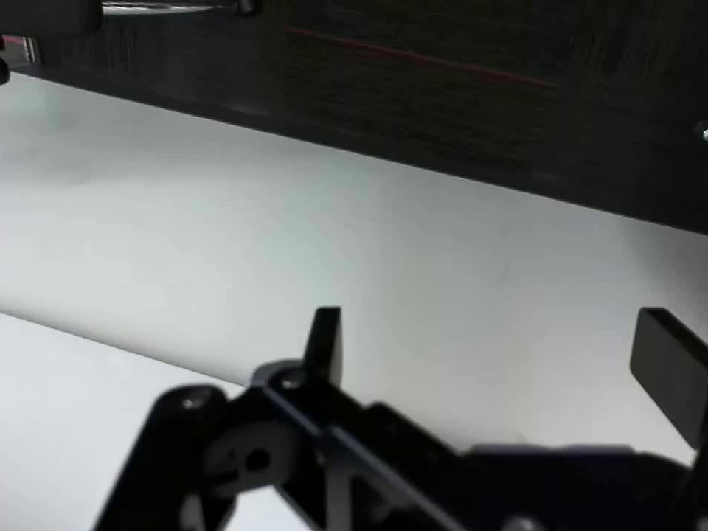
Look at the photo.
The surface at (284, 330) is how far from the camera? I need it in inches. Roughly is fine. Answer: About 28 in from the camera.
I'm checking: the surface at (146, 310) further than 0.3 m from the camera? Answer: yes
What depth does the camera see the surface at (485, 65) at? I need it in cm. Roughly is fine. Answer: The camera is 117 cm from the surface at (485, 65).
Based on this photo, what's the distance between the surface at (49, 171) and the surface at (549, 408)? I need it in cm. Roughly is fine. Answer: I'd say 91 cm.
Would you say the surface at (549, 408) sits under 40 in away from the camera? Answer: yes
